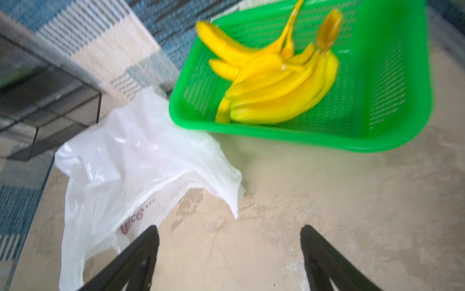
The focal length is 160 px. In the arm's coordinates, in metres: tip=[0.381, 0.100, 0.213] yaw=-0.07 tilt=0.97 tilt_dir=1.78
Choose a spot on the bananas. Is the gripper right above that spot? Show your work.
Bananas: pixel (277, 93)
Going straight down, the gripper lands at: (278, 233)
Offset right in the image: about 0.031 m
Offset up in the image: about 0.203 m
Image right, in the arm's axes = (cos(yaw), sin(yaw)) = (cos(-0.07), sin(-0.07)) = (0.998, -0.070)
Image up, in the arm's axes = (-sin(yaw), cos(yaw)) = (0.070, 0.998)
Move = offset right * image right + offset up * image up = 0.031 * (0.998, -0.070) + 0.203 * (0.070, 0.998) = (0.045, 0.200) m
Target = tip + move = (0.381, 0.100) + (0.045, 0.200) = (0.426, 0.300) m
Distance to move = sqrt(0.045^2 + 0.200^2) = 0.205 m
Lined up (within 0.02 m)? 0.205 >= 0.02, so no
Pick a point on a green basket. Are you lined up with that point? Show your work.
Green basket: pixel (302, 139)
Going straight down, the gripper lands at: (278, 233)
Offset right in the image: about 0.055 m
Offset up in the image: about 0.102 m
Image right, in the arm's axes = (cos(yaw), sin(yaw)) = (cos(-0.07), sin(-0.07)) = (0.998, -0.070)
Image up, in the arm's axes = (-sin(yaw), cos(yaw)) = (0.070, 0.998)
Move = offset right * image right + offset up * image up = 0.055 * (0.998, -0.070) + 0.102 * (0.070, 0.998) = (0.062, 0.098) m
Target = tip + move = (0.381, 0.100) + (0.062, 0.098) = (0.443, 0.198) m
Distance to move = sqrt(0.062^2 + 0.098^2) = 0.116 m
Lined up (within 0.02 m)? 0.116 >= 0.02, so no
